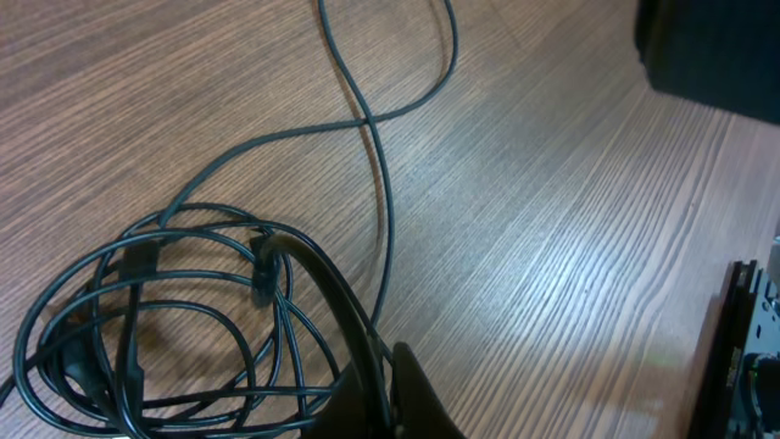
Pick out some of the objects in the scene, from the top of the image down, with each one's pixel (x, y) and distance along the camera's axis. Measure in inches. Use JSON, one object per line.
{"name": "black electronic device", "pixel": [76, 367], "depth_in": 6.3}
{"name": "black coiled cable", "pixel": [81, 378], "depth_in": 6.2}

